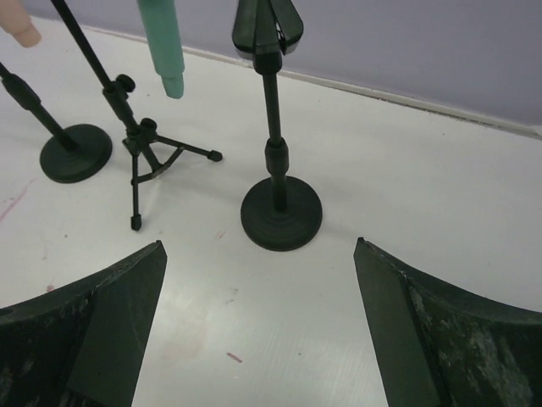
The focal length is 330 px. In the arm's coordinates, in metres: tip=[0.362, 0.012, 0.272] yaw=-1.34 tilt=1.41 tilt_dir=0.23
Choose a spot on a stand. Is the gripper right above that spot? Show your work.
Stand: pixel (141, 135)
Spot straight below the gripper: (279, 342)
Gap right in the image ≈ -0.164 m
Gap up in the image ≈ 0.229 m
Image right, in the arm's axes = (cos(yaw), sin(yaw)) = (cos(-1.34), sin(-1.34)) = (0.229, -0.973)
Image up, in the arm's axes = (-sin(yaw), cos(yaw)) = (0.973, 0.229)
Move = gap right · image right + gap up · image up = -0.164 · (0.229, -0.973) + 0.229 · (0.973, 0.229) = (0.185, 0.212) m
Goal = tip + move = (0.362, 0.012) + (0.185, 0.212) = (0.547, 0.224) m
Distance to move = √(0.185² + 0.212²) = 0.281 m
Lined up (within 0.02 m)? 0.281 ≥ 0.02, so no
